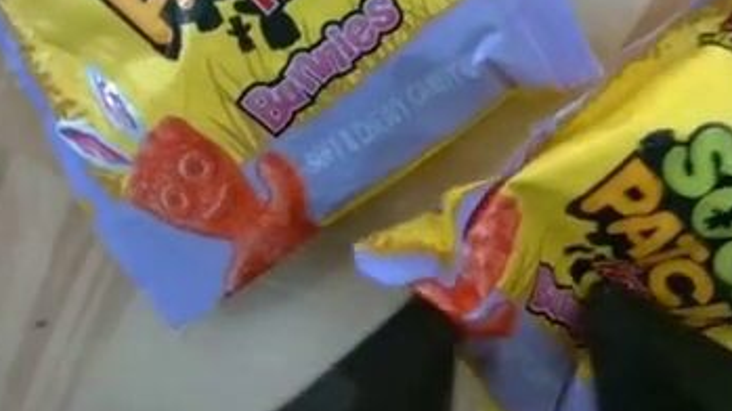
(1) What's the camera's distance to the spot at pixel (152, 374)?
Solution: approx. 4.9 inches
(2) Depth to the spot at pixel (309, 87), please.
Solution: approx. 3.5 inches
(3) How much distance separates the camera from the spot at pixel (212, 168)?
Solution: approx. 3.8 inches
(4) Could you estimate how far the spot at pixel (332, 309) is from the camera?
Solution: approx. 4.6 inches
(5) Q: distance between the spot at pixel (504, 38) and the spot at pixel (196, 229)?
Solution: approx. 2.0 inches
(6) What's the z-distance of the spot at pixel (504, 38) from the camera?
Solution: approx. 3.3 inches
